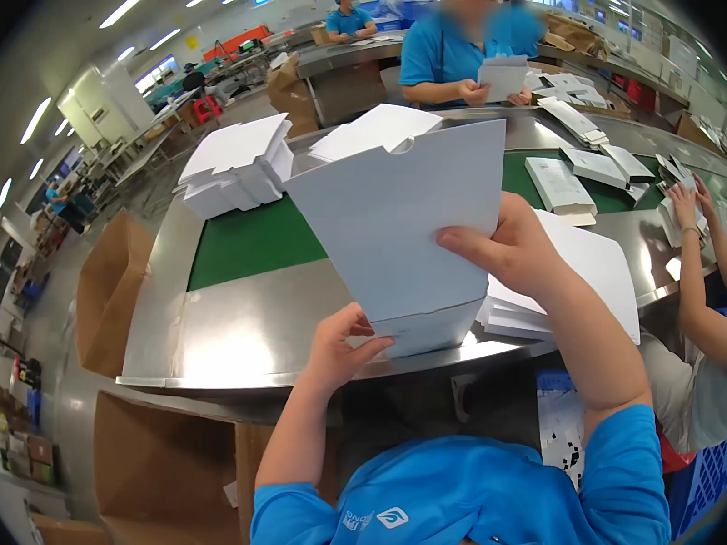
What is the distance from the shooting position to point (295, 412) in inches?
11.71

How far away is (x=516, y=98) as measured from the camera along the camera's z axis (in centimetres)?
56.3

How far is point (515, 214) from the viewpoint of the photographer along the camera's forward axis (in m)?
0.168

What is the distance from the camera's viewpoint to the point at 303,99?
1.832 meters

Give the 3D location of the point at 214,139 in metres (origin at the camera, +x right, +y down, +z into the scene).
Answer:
(-0.406, -0.376, 0.625)

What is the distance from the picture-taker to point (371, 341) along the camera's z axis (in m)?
0.308

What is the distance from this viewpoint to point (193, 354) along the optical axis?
0.499m

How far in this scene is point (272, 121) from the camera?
1.856 feet

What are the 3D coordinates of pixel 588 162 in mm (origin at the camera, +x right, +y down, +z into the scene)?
(559, -287, 484)

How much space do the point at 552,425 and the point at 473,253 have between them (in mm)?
1027

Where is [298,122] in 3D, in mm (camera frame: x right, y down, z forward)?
(-505, -1187, 1921)

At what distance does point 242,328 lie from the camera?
51.2 cm

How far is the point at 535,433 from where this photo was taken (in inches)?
17.41

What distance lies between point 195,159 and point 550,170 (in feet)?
2.968
